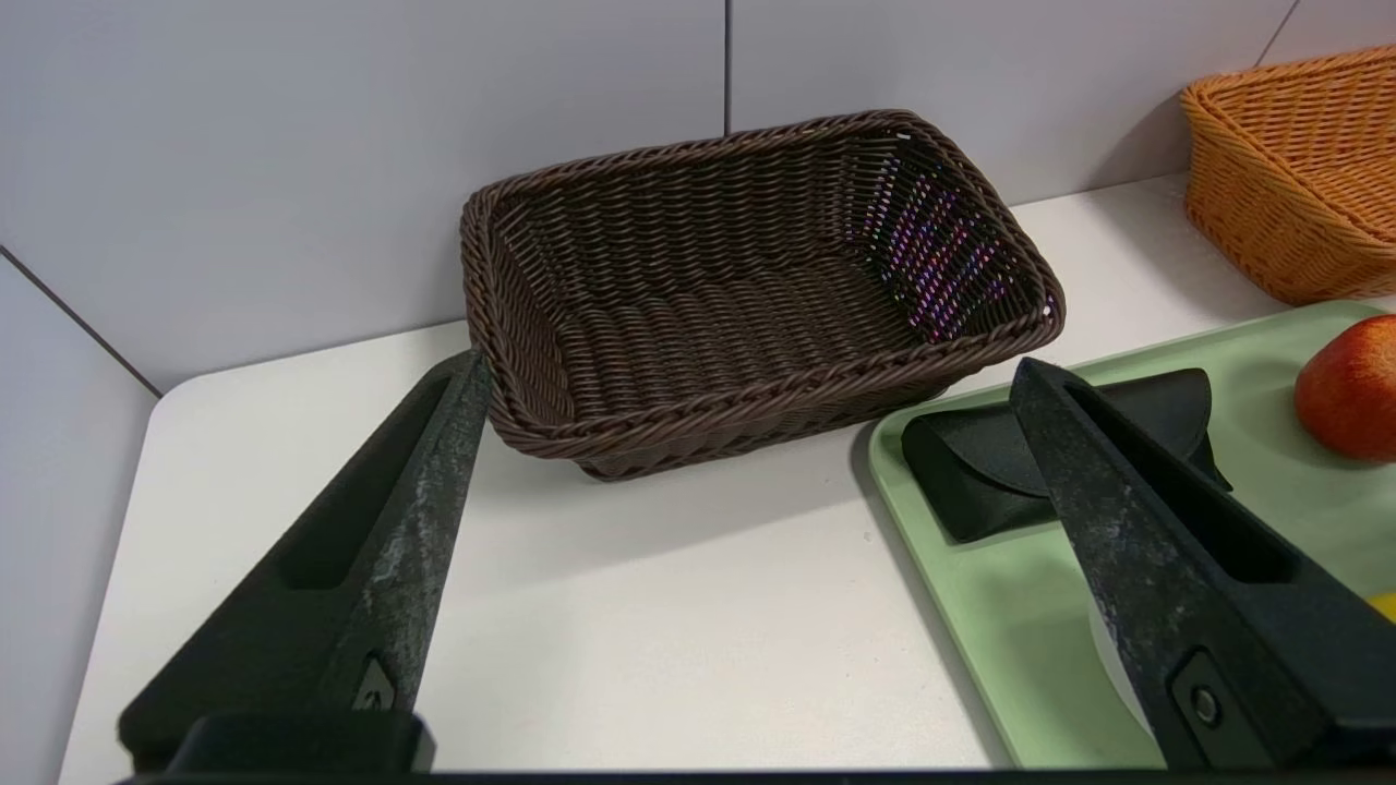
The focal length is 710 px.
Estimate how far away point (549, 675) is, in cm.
34.9
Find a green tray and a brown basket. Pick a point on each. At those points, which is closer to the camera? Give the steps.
Green tray: pixel (1006, 581), depth: about 36.7 cm
Brown basket: pixel (738, 290), depth: about 49.0 cm
Compare the depths: 36.7 < 49.0
Answer: green tray
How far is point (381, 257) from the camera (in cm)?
44.2
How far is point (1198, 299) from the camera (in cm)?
48.8
